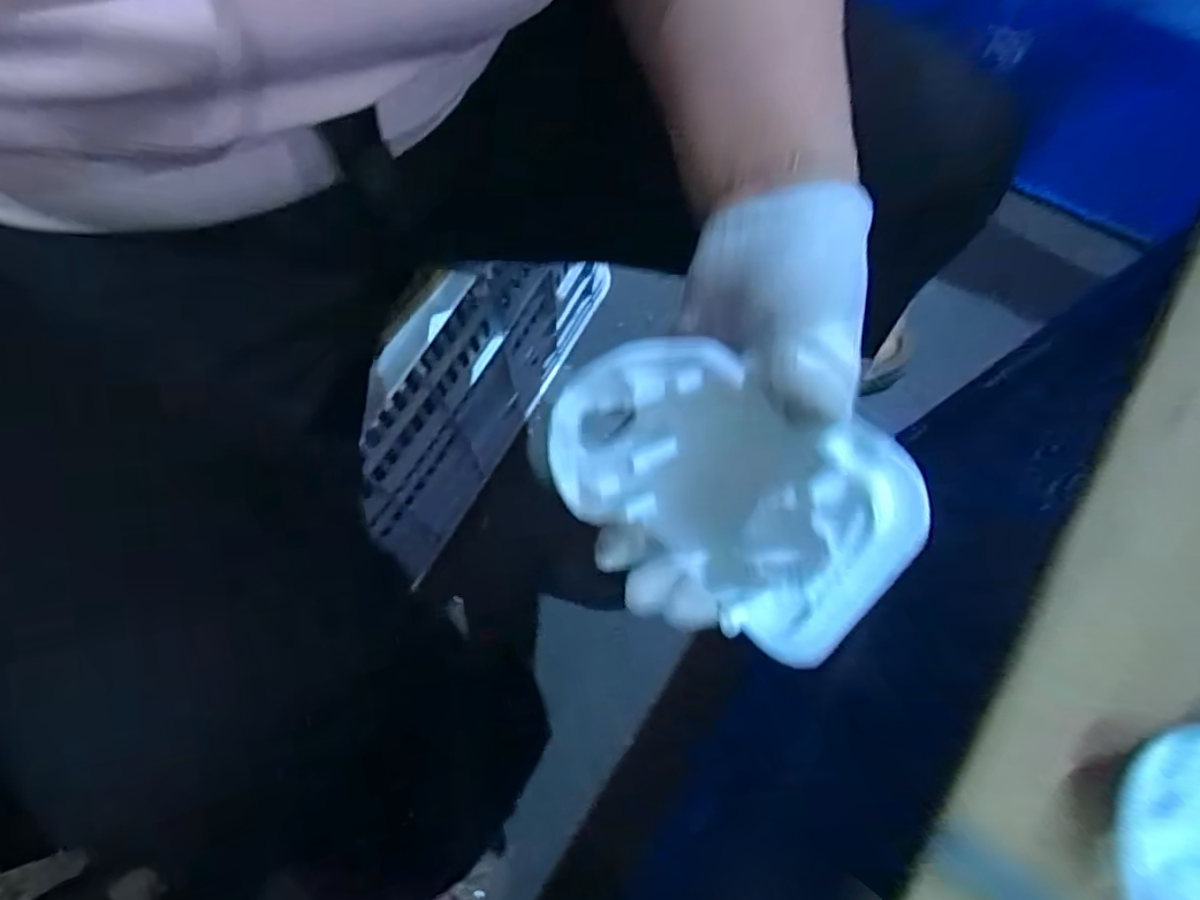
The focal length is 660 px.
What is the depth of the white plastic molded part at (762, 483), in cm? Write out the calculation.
Endpoints: (550, 406), (890, 587)
True span ≈ 12.4 cm
Span in pixels = √((890 - 550)² + (587 - 406)²) = 385 px
Depth = focal length × true span / span in pixels = 660 × 12.4 / 385 = 21.3 cm
